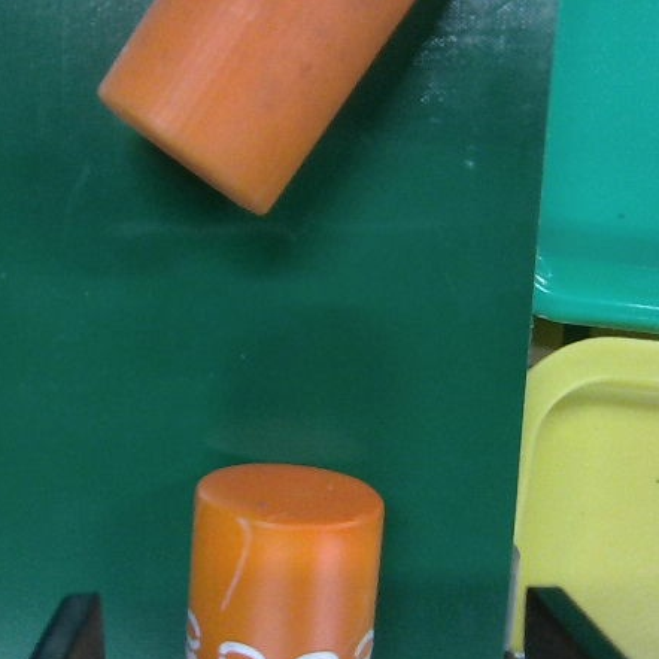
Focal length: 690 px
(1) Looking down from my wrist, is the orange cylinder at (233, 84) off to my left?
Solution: Yes
